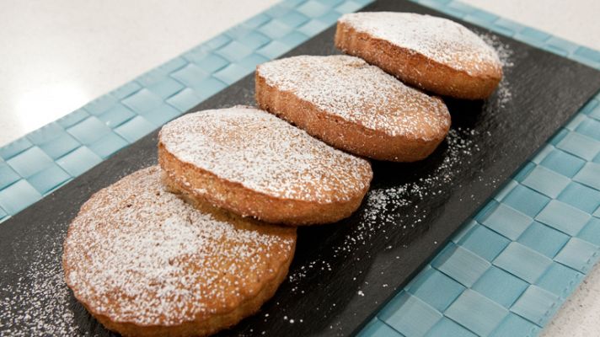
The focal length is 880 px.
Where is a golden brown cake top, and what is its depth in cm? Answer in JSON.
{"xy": [166, 255], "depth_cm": 38.0}
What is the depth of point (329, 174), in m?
0.41
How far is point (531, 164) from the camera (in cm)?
48.6
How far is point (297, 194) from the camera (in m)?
0.39
